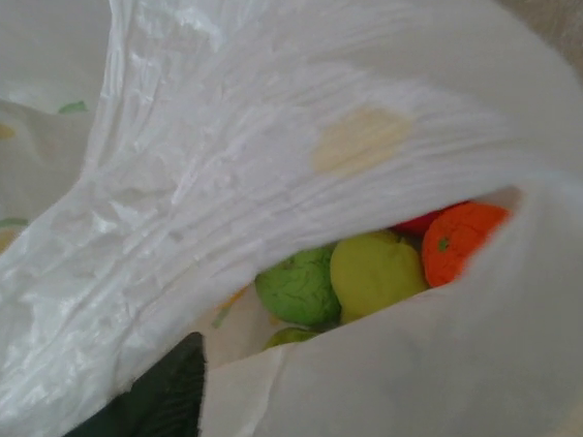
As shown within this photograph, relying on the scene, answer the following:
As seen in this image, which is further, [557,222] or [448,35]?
[448,35]

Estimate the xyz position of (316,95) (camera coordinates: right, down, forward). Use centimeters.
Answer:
(1.8, -8.7, 28.8)

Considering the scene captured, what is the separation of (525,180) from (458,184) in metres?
0.041

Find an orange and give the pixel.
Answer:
(459,239)

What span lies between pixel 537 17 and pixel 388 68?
107mm

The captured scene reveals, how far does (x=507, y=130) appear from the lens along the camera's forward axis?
258mm

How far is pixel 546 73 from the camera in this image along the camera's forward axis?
270 mm

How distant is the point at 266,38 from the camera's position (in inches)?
12.33

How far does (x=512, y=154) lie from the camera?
9.91 inches

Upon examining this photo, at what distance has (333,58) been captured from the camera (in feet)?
0.988

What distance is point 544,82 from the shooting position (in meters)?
0.269

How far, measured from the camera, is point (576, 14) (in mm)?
265

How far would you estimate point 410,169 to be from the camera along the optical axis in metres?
0.255

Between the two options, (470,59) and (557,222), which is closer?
(557,222)

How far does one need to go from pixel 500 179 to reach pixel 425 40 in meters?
0.121

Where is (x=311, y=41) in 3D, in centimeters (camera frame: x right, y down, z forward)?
(1.5, -13.5, 30.8)

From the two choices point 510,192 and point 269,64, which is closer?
point 510,192

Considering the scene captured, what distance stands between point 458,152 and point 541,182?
0.175ft
